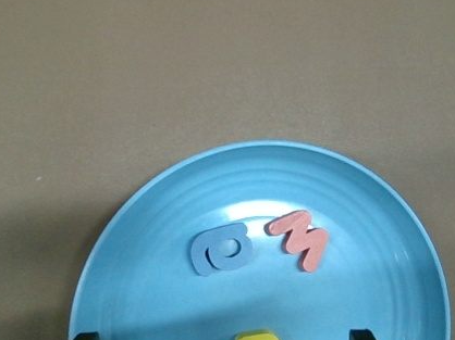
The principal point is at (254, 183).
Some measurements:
Operator: Along the camera's axes (x right, y down, z forward), how many cm is the pink w-shaped letter from the gripper's fingertips in x, in y, and in z? Make each value positive if it lies on that axis's positive side of the fingertips.
Robot: (3.7, -2.8, 6.9)
